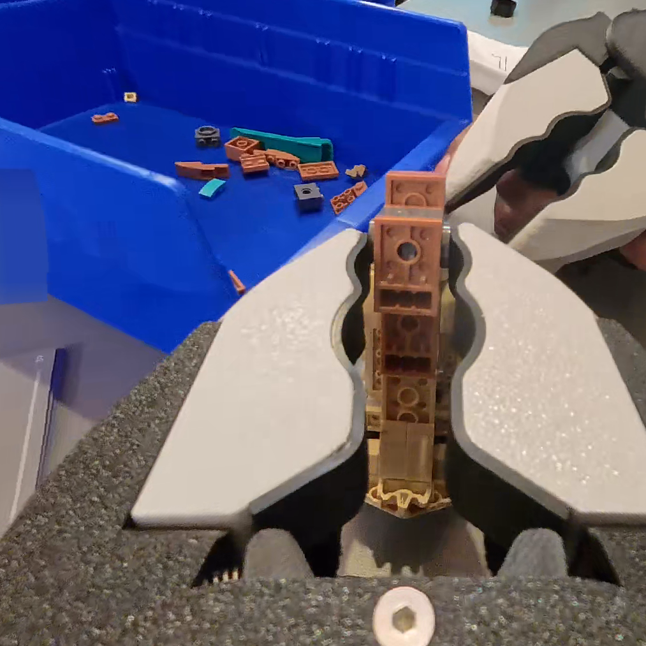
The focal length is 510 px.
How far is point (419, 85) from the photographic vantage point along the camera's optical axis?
28.8 cm

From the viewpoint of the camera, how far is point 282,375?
86 millimetres

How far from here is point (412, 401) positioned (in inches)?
5.63

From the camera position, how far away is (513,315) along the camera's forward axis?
0.091m

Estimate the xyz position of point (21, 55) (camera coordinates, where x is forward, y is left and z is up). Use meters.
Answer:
(0.355, 0.190, 0.175)

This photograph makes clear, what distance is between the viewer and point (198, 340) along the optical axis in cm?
9.6

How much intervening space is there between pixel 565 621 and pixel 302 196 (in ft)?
0.898

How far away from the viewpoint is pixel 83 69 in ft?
1.276

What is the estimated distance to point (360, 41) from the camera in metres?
0.295

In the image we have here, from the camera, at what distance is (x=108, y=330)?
24.6 cm

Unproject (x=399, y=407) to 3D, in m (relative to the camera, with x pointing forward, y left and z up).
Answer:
(0.145, -0.023, -0.023)

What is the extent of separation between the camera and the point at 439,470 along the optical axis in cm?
15.5

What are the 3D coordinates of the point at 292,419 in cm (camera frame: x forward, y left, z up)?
(7.9, 0.4, -1.4)
